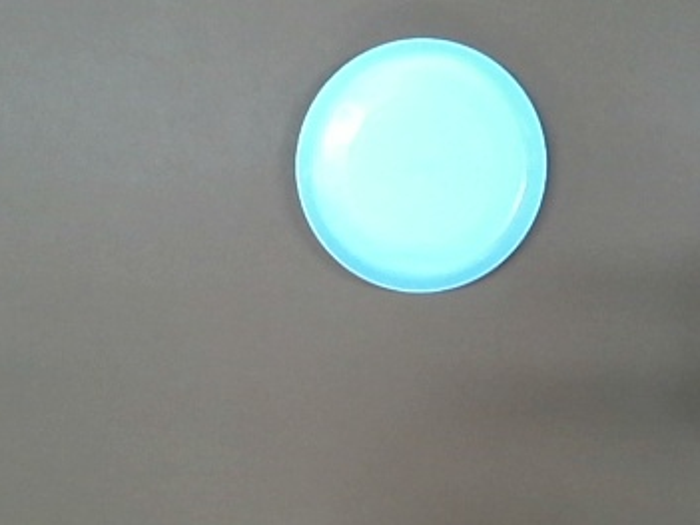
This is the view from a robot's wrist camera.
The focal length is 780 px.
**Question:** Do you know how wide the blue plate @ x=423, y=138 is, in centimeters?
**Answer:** 18.5 cm.

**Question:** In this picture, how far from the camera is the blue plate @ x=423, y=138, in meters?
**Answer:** 0.575 m.

